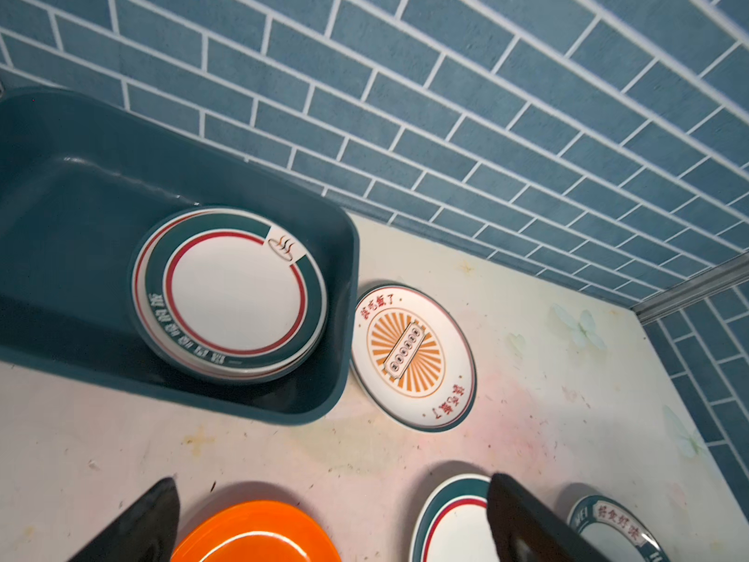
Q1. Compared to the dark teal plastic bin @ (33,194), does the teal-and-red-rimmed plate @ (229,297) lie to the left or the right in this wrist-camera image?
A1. right

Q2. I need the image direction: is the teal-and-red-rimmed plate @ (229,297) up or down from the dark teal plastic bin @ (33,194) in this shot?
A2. down

